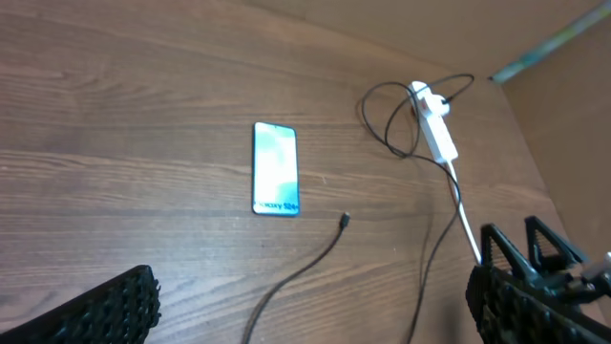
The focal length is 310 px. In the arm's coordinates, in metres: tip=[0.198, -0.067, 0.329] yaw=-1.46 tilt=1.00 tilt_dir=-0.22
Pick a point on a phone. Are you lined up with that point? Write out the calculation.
Phone: at (274, 138)
Going straight down, the gripper lands at: (174, 312)
Gap right in the image ≈ 0.109 m
Gap up in the image ≈ 0.272 m
Image right, in the arm's axes = (cos(yaw), sin(yaw)) = (cos(-1.46), sin(-1.46)) = (0.111, -0.994)
Image up, in the arm's axes = (-sin(yaw), cos(yaw)) = (0.994, 0.111)
Move = gap right * image right + gap up * image up = 0.109 * (0.111, -0.994) + 0.272 * (0.994, 0.111) = (0.282, -0.078) m
Goal = tip + move = (0.198, -0.067) + (0.282, -0.078) = (0.480, -0.145) m
Distance to move = sqrt(0.282^2 + (-0.078)^2) = 0.293 m
Lined up (within 0.02 m)? 0.293 >= 0.02, so no
